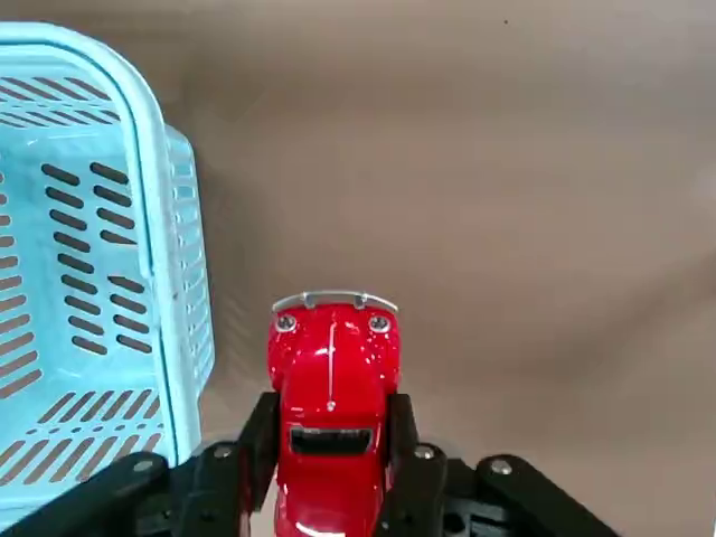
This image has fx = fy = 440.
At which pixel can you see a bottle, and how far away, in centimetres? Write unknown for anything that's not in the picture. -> unknown
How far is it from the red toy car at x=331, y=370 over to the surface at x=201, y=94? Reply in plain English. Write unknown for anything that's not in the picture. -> The distance separating the red toy car at x=331, y=370 and the surface at x=201, y=94 is roughly 37.1 cm.
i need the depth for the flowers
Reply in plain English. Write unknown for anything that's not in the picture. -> unknown
